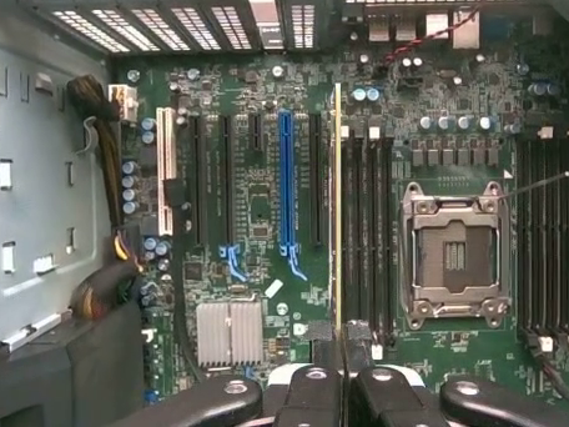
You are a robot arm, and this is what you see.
**What's the depth to the spot at x=141, y=260, in inches?**
13.7 in

**For this image, determine the depth of the spot at x=51, y=426. [inches]**
9.2 in

**What's the depth of the spot at x=164, y=74 in this frame, in inches?**
13.4 in

**depth from camera for the spot at x=213, y=425
[inches]**
3.7 in

**The spot at x=563, y=157 is less than 9 in from camera, true? True or false?**
False

**What's the distance from my viewpoint to the spot at x=195, y=18, in inches?**
10.2 in

